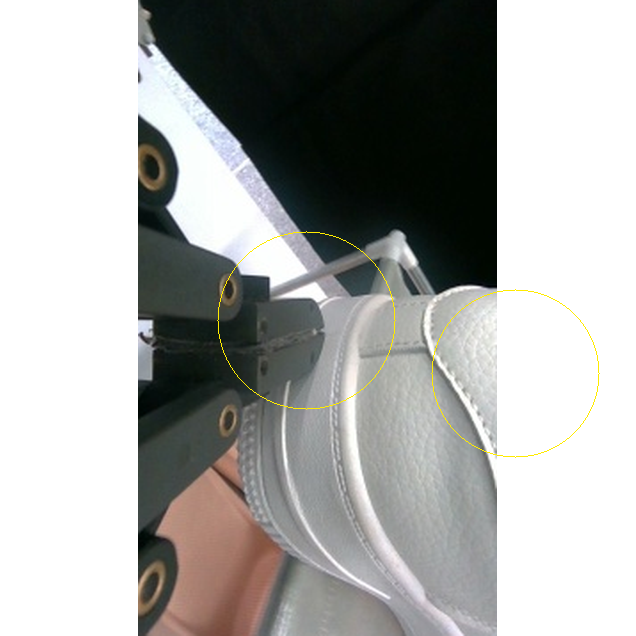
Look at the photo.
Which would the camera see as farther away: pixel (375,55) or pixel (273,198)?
Pixel (273,198)
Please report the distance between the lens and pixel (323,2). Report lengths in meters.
About 0.899 m
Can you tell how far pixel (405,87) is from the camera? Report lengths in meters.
About 0.968 m
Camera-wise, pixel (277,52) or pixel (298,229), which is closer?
Pixel (277,52)
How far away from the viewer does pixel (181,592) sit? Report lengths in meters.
About 0.247 m
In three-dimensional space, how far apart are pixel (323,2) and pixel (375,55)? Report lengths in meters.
About 0.176 m
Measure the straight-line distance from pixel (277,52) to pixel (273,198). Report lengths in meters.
About 0.451 m
